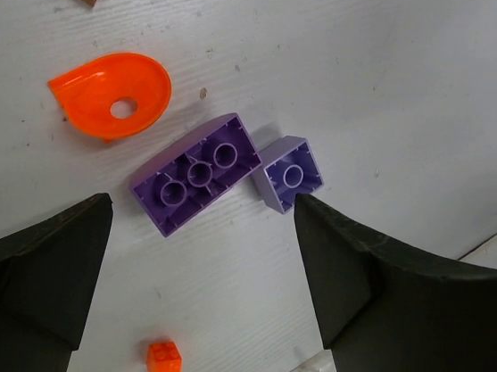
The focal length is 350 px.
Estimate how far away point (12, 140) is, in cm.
15.7
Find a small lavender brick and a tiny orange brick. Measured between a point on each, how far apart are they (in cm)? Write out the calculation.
Small lavender brick: at (291, 174), depth: about 19.7 cm
Tiny orange brick: at (164, 357), depth: about 19.3 cm
Difference in the image plane: about 12.4 cm
Depth difference = 19.7 - 19.3 = 0.4 cm
Distance = sqrt(difference in the image plane^2 + depth difference^2) = sqrt(12.4^2 + 0.4^2) = 12.4 cm
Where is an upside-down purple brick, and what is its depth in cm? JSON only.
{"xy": [198, 174], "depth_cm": 17.6}
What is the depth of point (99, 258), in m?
0.137
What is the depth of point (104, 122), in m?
0.154
